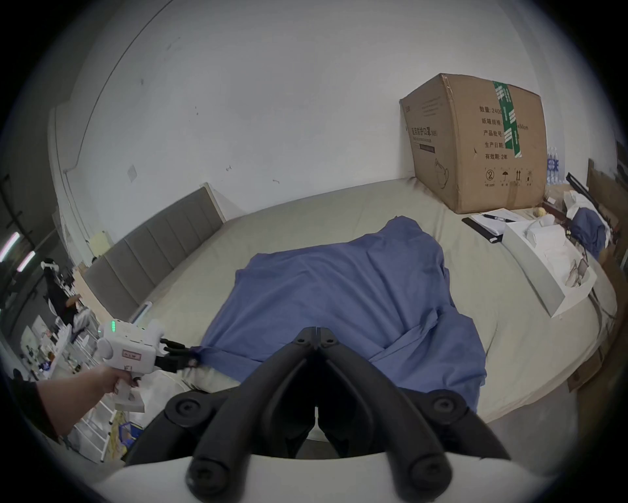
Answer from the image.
- Guess how far the spot at <252, 174> is from the lens.
- 123.4 centimetres.
- What distance is the spot at <222, 120> from the camera at?
- 101.1 centimetres.
- Is the spot at <249, 108> nearer the camera than the spot at <256, 272>, or is it the reverse?
- The spot at <256, 272>.
- Is the spot at <367, 111> more in the foreground than the spot at <203, 210>? Return a boolean.
- True
